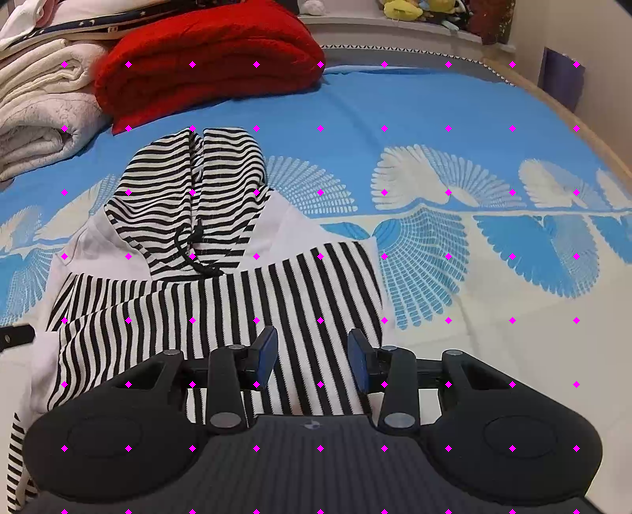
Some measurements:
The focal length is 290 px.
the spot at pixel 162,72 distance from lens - 20 inches.
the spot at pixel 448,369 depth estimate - 3 inches.
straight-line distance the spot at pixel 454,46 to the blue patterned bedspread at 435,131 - 34 inches.
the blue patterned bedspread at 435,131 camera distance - 20 inches.
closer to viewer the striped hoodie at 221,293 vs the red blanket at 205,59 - The striped hoodie.
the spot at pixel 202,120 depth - 22 inches.
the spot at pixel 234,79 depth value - 23 inches.
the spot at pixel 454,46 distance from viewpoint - 36 inches.
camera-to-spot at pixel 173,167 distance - 16 inches.
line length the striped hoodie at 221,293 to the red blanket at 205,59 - 21 inches.
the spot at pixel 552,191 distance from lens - 16 inches.
